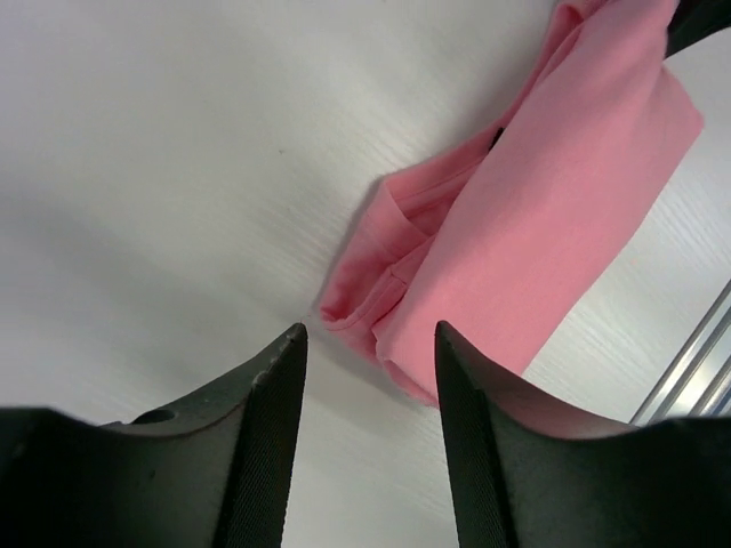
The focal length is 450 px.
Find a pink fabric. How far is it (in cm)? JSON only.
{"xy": [478, 240], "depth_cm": 19.4}
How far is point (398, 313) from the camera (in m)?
0.198
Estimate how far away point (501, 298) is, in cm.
20.5
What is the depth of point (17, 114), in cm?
17.9
